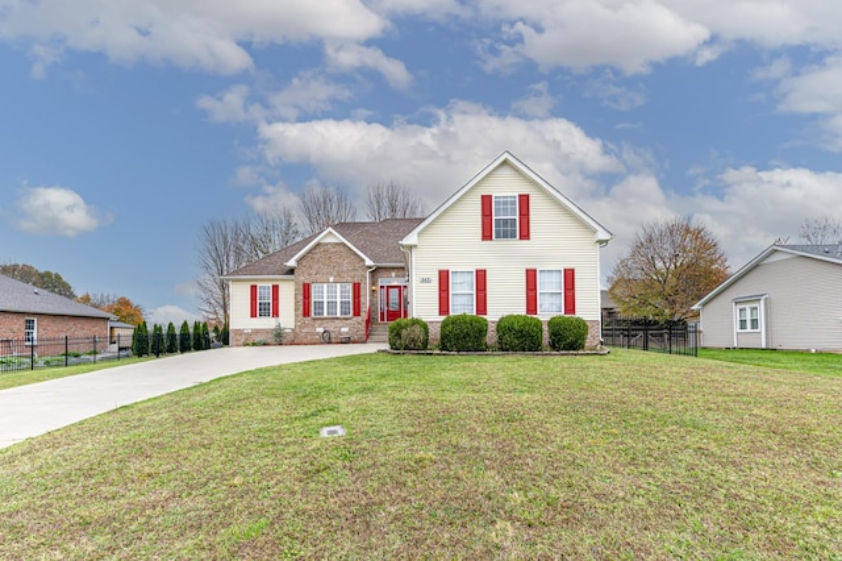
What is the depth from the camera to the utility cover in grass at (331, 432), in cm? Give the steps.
Edges: (319, 433), (346, 430)
Real size across the line of sight ≈ 31.4 cm
Size in pixels = √((346 − 319)² + (433 − 430)²) = 27 px
Focal length ≈ 470 px
Depth = focal length × real size / size in pixels = 470 × 31.4 / 27 = 546.6 cm
